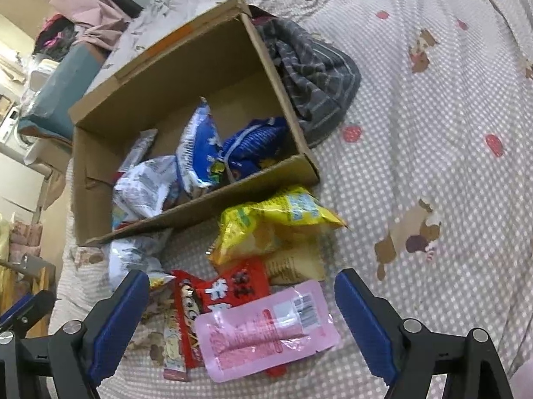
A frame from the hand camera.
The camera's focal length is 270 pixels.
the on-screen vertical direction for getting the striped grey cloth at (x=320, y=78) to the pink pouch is down
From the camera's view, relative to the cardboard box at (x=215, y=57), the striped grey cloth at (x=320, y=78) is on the right.
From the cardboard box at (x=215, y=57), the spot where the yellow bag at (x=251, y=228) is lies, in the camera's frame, 3.9 centimeters right, 19.1 centimeters down and 9.9 centimeters back.
